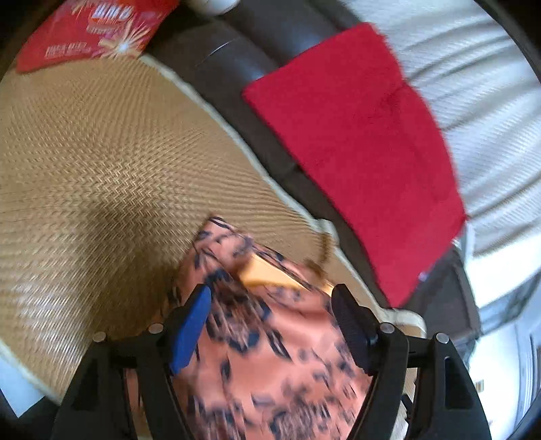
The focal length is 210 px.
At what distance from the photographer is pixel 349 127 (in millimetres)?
462

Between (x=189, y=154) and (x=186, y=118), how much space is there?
9.3 cm

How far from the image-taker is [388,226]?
22.94 inches

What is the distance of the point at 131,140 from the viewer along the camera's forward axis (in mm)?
223

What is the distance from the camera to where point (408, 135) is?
0.502 metres

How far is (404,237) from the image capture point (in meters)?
0.615

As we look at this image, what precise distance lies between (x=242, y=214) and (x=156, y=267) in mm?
178

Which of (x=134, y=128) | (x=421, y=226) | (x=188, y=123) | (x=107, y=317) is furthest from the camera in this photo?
(x=421, y=226)

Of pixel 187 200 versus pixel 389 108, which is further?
pixel 389 108

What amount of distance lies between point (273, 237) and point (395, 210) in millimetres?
443

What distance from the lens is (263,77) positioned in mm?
383

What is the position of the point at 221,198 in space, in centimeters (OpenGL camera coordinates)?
(-7.5, 5.4, -32.3)

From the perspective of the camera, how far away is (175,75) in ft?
1.121

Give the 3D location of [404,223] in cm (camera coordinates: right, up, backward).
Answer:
(46.0, 2.8, -59.5)

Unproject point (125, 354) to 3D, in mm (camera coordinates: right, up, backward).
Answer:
(-58, -50, -58)

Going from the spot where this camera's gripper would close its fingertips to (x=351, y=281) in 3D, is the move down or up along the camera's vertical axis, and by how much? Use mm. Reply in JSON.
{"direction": "down", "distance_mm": 114}

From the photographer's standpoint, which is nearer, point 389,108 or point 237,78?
point 237,78

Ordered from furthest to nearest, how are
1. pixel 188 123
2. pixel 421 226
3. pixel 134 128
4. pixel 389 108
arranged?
pixel 421 226 > pixel 389 108 > pixel 188 123 > pixel 134 128

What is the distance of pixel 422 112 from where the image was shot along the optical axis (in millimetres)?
482

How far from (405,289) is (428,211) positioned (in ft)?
1.116

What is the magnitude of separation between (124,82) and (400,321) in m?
1.143

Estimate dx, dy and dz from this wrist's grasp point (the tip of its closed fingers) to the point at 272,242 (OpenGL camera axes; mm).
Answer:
(6, 15, -247)

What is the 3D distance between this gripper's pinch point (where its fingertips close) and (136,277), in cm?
14.8

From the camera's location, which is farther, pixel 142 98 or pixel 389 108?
pixel 389 108

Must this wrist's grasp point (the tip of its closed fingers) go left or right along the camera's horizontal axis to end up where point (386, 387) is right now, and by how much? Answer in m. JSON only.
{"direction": "right", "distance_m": 0.038}

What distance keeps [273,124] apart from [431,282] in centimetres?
115.9

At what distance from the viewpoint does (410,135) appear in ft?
1.649
